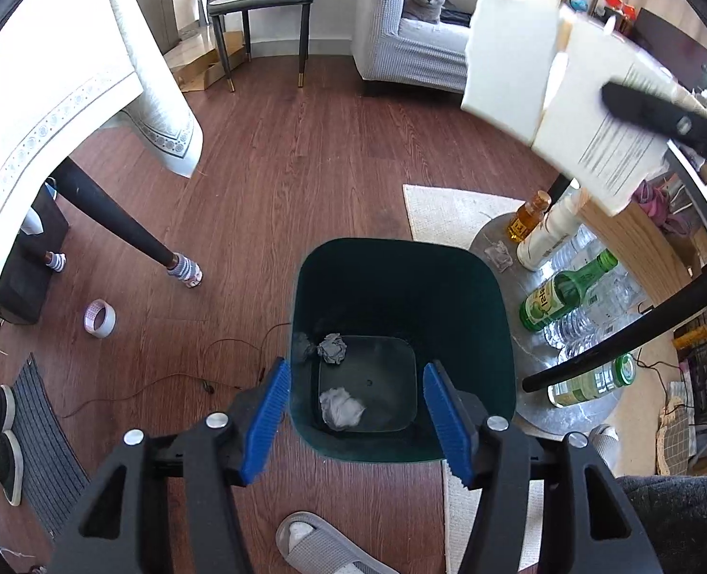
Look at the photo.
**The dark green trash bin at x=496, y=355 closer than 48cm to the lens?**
yes

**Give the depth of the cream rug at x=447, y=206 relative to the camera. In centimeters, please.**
72.4cm

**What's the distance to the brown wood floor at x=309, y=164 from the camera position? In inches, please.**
29.6in

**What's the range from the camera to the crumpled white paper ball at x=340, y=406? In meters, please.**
0.470m

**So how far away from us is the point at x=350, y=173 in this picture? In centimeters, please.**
74.8cm

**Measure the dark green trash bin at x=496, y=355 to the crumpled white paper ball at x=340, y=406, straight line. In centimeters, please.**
28.4cm

